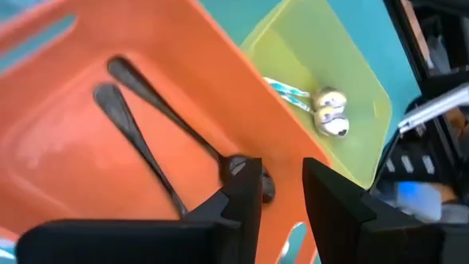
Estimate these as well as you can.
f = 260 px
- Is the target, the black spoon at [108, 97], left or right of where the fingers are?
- Left, I think.
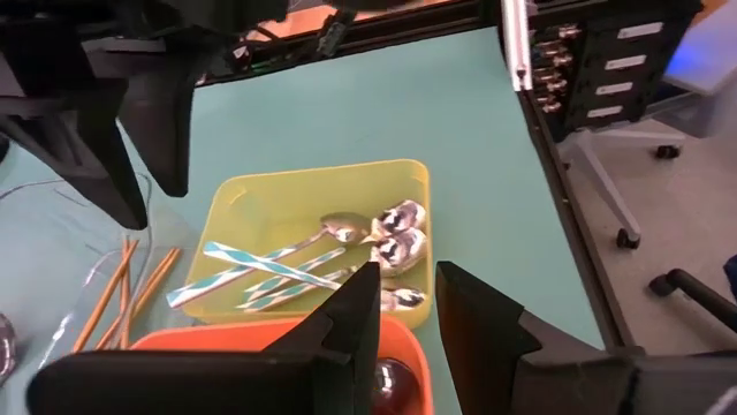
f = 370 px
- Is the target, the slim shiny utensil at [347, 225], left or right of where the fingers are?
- Left, I think.
